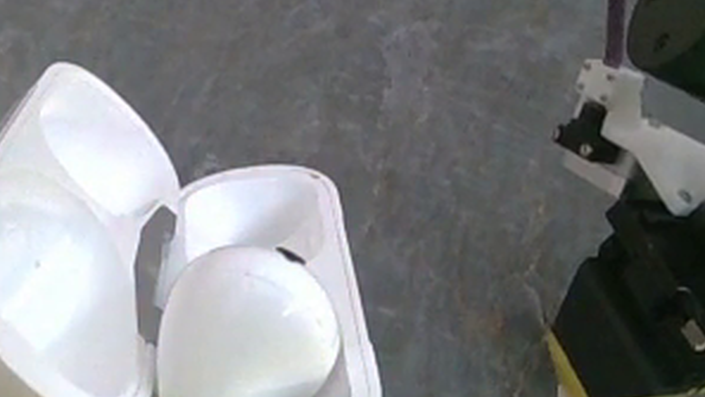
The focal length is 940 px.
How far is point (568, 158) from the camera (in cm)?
41.2
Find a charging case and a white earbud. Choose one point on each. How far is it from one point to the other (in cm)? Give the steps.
Charging case: at (17, 334), depth: about 6.6 cm
White earbud: at (250, 343), depth: about 7.3 cm
Difference across the image: about 1.7 cm
Depth difference = 7.3 - 6.6 = 0.7 cm
Distance = sqrt(difference across the image^2 + depth difference^2) = sqrt(1.7^2 + 0.7^2) = 1.8 cm
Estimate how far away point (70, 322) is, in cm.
7.5
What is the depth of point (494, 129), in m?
0.542
